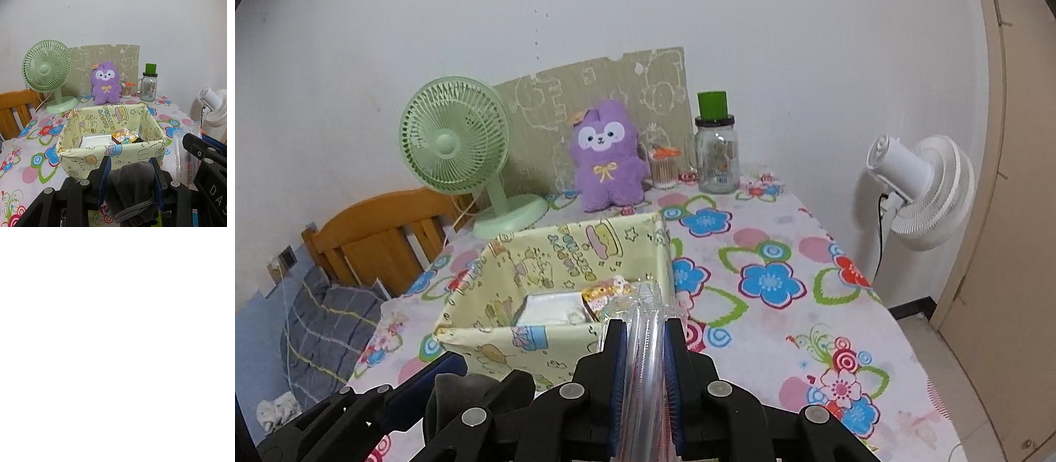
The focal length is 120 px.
Question: Between the grey cloth pouch @ column 131, row 190 and the yellow fabric bin @ column 111, row 151, what's the distance? [mm]
Answer: Close to 110mm.

Question: How far back from the lens is the yellow fabric bin @ column 111, row 151? [mm]
Answer: Looks like 189mm.

Question: I'm trying to tell which is farther from the camera, pixel column 194, row 143 or pixel column 44, row 75.
Answer: Pixel column 44, row 75, I'd say.

Question: Distance of pixel column 36, row 68 from the lens? [mm]
Answer: The camera is 384mm from pixel column 36, row 68.

Question: How far is pixel column 23, row 125 from pixel column 36, row 68? [mm]
Answer: 512mm or so.

Question: How far back is pixel column 64, row 139 relative to the grey cloth pouch @ column 131, row 190, as seen by the camera? [mm]
Answer: That's about 144mm.

